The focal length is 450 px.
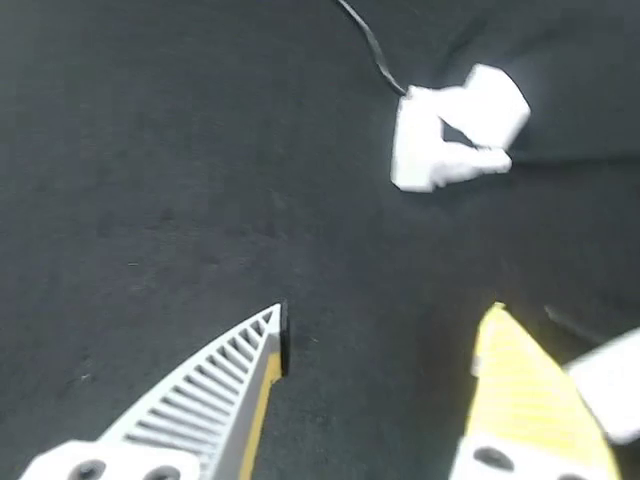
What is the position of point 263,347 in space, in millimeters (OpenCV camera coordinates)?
(-10, 25, 100)

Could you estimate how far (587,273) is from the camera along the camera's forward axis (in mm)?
213

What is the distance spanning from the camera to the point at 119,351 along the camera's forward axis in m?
0.225

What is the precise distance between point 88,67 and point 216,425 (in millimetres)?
310

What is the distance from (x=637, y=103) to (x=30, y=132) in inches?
14.35

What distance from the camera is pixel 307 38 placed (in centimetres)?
30.4

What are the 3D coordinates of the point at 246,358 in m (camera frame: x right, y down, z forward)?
(-0.014, 0.028, 0.101)

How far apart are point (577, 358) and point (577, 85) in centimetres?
15.7

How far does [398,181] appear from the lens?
24.6cm

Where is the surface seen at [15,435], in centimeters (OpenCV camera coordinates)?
(-13.8, 9.5, 21.4)

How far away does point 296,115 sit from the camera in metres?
0.275

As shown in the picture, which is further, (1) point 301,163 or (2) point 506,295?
(1) point 301,163

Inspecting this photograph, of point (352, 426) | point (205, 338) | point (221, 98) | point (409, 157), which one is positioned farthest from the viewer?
point (221, 98)

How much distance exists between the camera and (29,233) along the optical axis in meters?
0.261

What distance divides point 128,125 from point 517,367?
0.878 ft

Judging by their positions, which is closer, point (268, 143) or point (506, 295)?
point (506, 295)

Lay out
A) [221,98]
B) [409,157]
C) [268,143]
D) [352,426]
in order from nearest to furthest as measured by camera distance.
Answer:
1. [352,426]
2. [409,157]
3. [268,143]
4. [221,98]

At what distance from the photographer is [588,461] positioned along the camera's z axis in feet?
0.231

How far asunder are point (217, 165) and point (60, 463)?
212 mm

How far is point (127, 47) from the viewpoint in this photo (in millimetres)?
320

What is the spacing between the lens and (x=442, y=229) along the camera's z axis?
9.12 inches

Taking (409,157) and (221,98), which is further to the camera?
(221,98)

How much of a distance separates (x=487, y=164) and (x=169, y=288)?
0.571 feet
